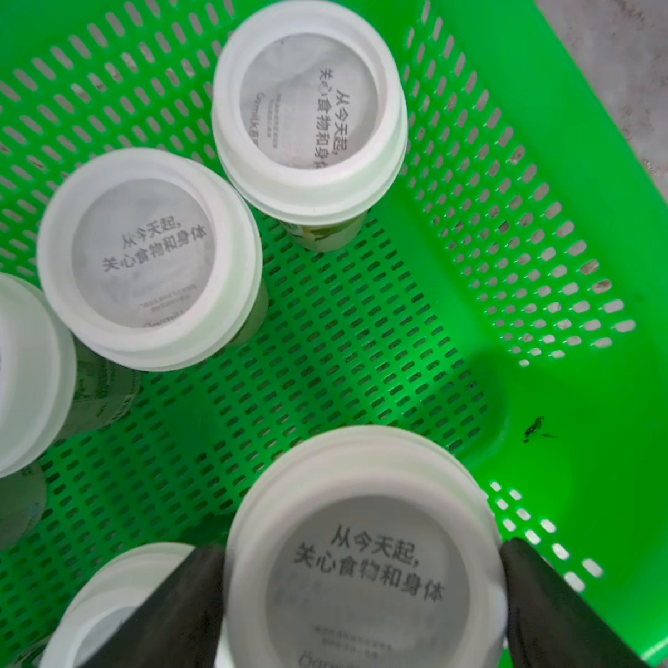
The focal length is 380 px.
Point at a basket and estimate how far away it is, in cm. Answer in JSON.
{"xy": [520, 323], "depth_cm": 15.6}
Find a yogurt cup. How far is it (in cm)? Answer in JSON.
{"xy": [309, 107], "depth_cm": 11.9}
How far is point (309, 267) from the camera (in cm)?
19.7
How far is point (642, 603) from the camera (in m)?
0.10
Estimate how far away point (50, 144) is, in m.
0.14
